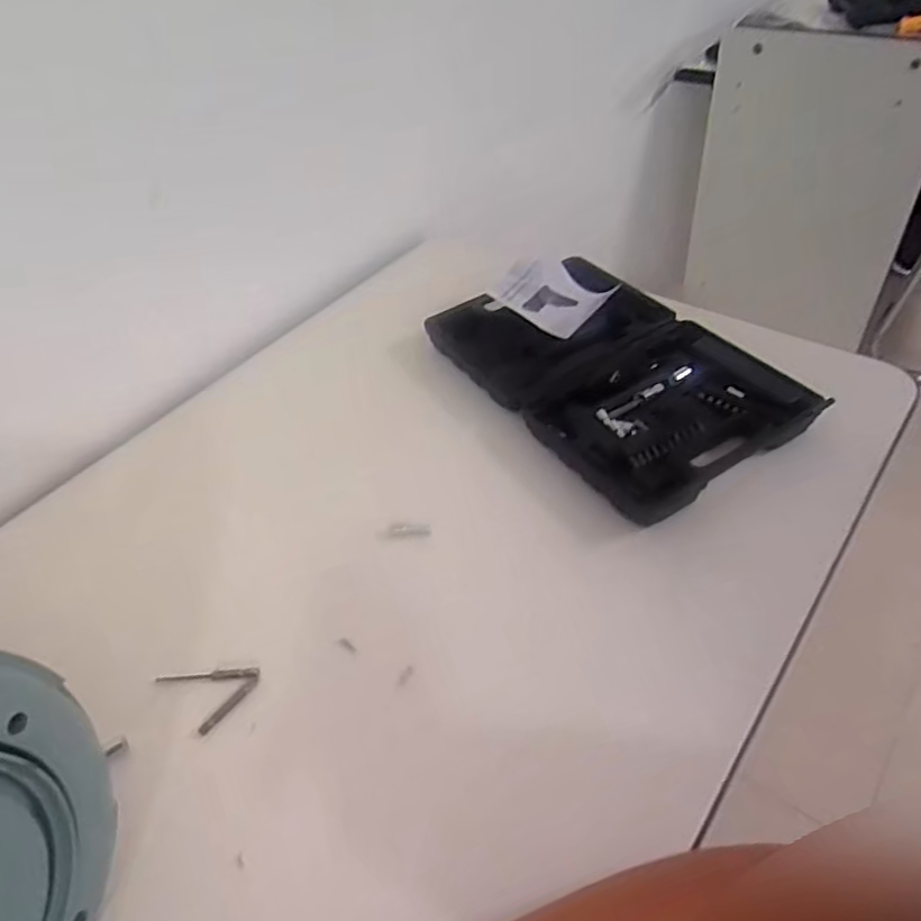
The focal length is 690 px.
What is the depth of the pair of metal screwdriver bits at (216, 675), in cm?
49.2
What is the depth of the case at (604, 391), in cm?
66.2
